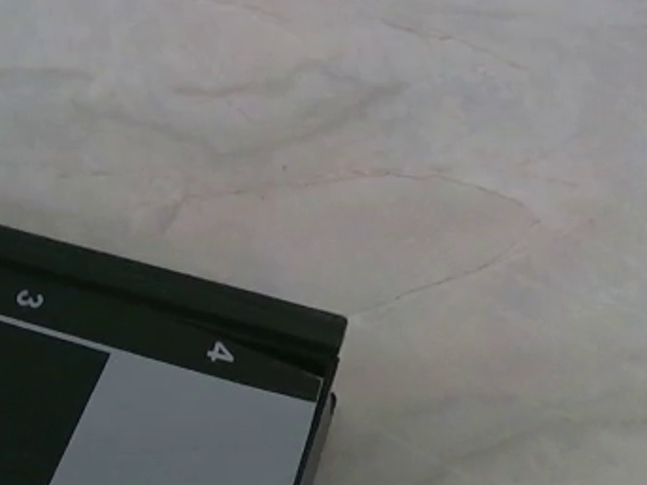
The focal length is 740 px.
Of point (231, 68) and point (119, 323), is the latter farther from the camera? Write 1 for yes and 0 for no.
0

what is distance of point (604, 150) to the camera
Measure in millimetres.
Around 223 mm.

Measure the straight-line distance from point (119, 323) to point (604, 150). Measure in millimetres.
Around 154 mm.

